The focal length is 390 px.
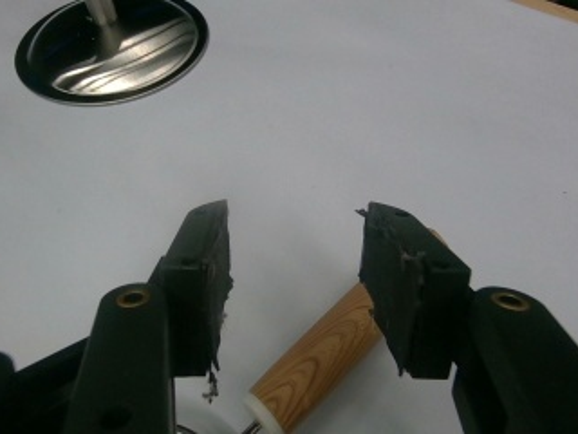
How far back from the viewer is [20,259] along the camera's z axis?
195 mm

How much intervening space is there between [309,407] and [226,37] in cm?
27.1

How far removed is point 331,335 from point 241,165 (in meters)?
0.12

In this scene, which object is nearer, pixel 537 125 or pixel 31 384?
pixel 31 384

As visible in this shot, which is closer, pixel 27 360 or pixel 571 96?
pixel 27 360

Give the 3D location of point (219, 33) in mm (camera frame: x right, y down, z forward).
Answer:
(-56, -146, 307)

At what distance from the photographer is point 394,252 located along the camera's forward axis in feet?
0.28

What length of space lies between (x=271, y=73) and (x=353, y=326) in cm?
19.6

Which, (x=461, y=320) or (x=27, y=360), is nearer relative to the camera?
(x=461, y=320)

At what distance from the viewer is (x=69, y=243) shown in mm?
201

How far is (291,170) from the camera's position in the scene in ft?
0.77

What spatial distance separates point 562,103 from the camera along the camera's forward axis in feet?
0.89

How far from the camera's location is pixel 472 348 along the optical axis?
7.0 cm

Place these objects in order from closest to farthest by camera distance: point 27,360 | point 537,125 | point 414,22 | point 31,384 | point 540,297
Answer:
point 31,384 < point 27,360 < point 540,297 < point 537,125 < point 414,22

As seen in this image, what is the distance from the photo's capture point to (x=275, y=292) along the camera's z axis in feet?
0.63

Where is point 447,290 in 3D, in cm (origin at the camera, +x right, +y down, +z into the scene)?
(2.9, 1.3, 7.4)

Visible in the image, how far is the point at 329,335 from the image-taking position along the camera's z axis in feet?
0.51

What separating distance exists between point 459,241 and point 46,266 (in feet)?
0.71

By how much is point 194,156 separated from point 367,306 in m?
0.14

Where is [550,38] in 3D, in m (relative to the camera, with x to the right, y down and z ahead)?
(0.196, -0.135, 0.311)

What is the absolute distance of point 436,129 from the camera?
0.839ft

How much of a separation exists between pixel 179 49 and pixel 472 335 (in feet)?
0.94

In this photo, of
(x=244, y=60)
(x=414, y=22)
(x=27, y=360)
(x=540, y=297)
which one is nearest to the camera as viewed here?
(x=27, y=360)
